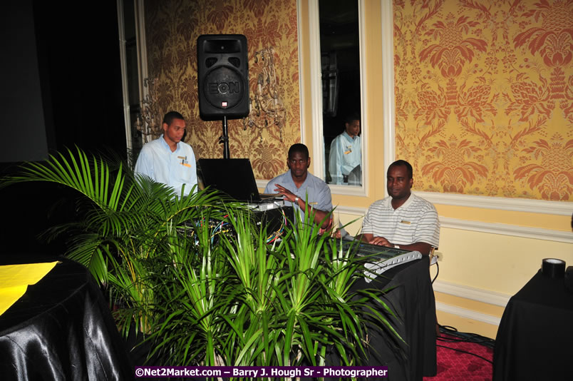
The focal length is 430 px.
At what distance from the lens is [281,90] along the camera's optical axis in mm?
3891

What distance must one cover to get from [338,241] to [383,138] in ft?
4.69

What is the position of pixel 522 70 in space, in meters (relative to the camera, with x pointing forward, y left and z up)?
(2.53, -1.40, 0.71)

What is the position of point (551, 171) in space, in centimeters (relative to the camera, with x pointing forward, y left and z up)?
(249, -154, 11)

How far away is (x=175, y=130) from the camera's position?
3746 mm

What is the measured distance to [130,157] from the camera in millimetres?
5340

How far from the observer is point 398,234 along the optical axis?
2.57m

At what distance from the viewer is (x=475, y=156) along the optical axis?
2.77m

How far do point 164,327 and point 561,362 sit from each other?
139 cm

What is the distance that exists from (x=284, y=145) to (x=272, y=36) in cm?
100

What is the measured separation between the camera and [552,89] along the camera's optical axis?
2.44m

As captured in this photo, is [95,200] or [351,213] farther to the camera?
[351,213]

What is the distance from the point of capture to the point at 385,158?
3195mm

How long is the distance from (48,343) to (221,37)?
305cm

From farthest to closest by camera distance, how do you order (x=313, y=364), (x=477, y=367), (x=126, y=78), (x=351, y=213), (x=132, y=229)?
(x=126, y=78) → (x=351, y=213) → (x=477, y=367) → (x=132, y=229) → (x=313, y=364)

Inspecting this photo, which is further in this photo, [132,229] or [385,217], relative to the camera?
[385,217]

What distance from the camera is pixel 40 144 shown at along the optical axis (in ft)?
14.2

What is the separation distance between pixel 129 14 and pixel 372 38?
363 cm

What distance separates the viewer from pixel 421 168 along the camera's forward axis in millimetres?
3025

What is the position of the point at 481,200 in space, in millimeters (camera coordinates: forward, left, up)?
(2744, -1249, -62)

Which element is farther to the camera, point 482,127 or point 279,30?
point 279,30

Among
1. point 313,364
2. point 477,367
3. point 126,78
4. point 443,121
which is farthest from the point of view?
point 126,78

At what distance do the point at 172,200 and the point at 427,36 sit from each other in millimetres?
2074
